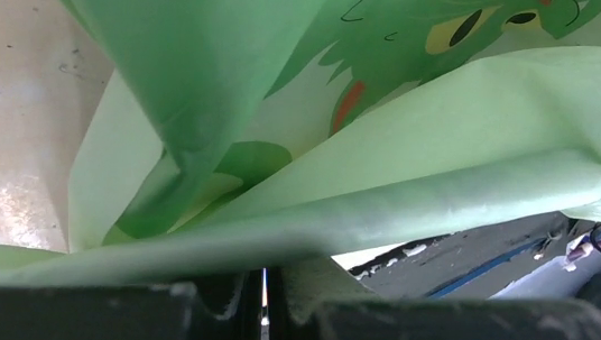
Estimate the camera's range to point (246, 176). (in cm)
12.4cm or so.
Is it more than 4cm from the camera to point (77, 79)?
Yes
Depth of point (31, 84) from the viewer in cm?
9.4cm or so.
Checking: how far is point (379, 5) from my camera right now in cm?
Point (379, 5) sits about 11.1cm away.
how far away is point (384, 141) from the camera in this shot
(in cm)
That's 10.1cm.
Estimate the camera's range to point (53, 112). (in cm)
Roughly 10.1cm from the viewpoint.
